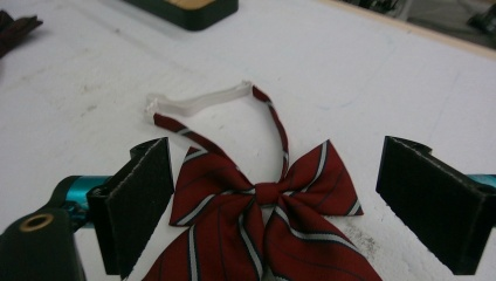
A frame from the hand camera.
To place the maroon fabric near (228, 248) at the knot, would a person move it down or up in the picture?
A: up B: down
A
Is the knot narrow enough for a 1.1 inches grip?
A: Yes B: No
A
